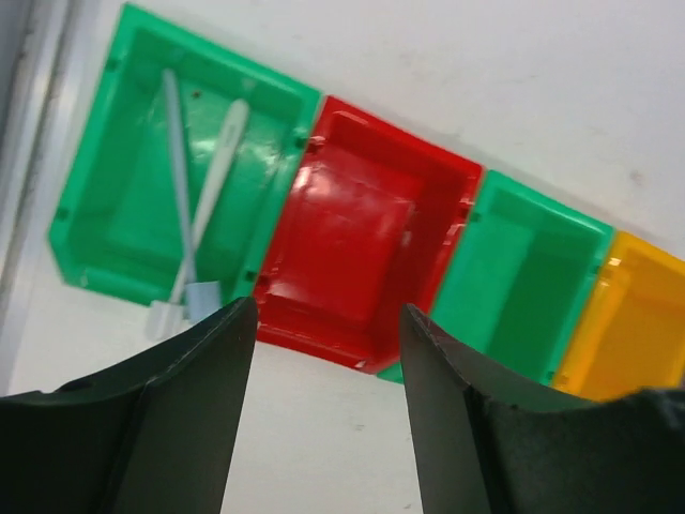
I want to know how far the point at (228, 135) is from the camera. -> 12.0 inches
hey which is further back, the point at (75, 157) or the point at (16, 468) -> the point at (75, 157)
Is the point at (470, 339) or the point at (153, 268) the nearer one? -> the point at (153, 268)
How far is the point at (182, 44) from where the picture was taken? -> 9.5 inches
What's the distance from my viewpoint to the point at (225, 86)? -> 11.3 inches
